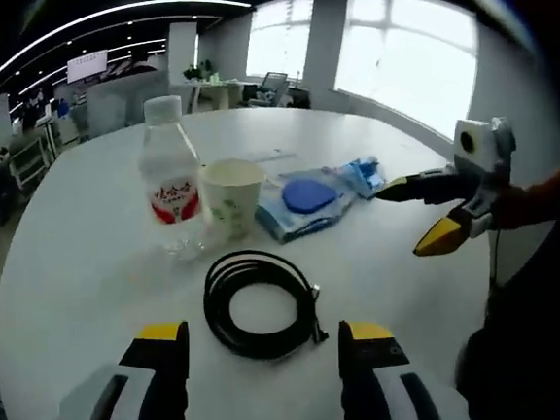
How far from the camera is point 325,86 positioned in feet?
7.732

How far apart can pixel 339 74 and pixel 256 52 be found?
1955 mm

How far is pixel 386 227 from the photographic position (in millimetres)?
320

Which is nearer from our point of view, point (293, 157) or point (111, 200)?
point (111, 200)

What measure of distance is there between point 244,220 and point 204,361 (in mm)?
171

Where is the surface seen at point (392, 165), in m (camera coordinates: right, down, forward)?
(0.331, -0.135, 0.536)

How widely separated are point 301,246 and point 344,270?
0.213ft

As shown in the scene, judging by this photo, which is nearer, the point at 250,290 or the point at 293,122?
the point at 250,290

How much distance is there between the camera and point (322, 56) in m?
2.176

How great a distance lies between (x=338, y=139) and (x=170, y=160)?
57.2cm

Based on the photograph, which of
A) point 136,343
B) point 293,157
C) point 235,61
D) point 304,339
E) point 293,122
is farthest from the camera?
point 235,61

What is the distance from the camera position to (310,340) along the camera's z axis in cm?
17.4

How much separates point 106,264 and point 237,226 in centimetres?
20.0

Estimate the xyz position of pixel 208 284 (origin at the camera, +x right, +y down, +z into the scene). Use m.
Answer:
(-0.076, 0.079, 0.201)

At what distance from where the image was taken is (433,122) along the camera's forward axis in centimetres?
151.2

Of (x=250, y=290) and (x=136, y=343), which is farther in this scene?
(x=250, y=290)

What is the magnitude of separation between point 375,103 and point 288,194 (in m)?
2.203

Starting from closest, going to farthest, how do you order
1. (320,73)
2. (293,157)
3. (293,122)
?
1. (293,157)
2. (293,122)
3. (320,73)

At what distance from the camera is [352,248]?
0.276 metres

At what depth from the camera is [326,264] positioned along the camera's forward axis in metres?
0.250

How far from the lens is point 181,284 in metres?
0.205

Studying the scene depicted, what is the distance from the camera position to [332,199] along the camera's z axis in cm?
33.5

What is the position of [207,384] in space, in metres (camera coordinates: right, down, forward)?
(-0.065, 0.155, 0.127)
